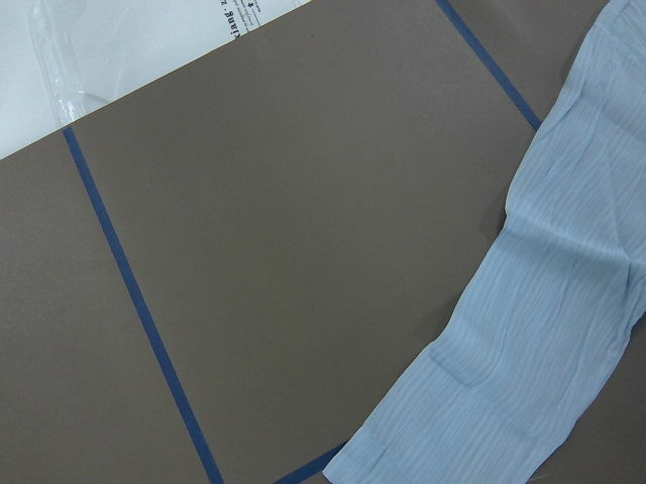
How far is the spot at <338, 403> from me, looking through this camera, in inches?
15.4in.
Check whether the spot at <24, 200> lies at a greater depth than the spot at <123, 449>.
Yes.
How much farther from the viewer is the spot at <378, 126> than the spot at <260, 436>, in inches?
2.5in.
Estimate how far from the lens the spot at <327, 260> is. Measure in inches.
16.6in.
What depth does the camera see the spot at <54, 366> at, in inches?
16.4in.
